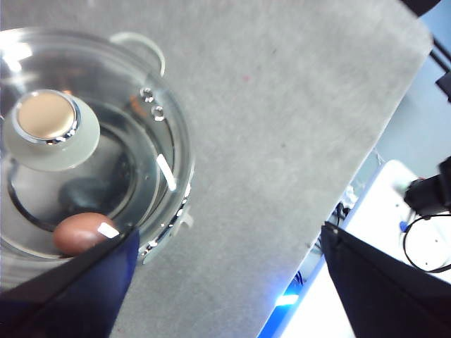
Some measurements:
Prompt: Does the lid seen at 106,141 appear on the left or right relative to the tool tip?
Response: Left.

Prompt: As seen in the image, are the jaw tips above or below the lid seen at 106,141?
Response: Below.

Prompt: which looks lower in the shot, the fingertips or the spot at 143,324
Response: The spot at 143,324.

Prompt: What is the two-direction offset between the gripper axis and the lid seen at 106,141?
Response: Left: 0.163 m, down: 0.041 m.

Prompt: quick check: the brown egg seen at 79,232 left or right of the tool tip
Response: Left.

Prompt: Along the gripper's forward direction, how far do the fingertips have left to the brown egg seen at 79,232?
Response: Around 0.168 m.

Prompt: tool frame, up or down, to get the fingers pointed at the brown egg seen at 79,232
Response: Down.

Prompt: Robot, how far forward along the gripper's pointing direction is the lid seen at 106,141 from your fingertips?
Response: Around 0.291 m.

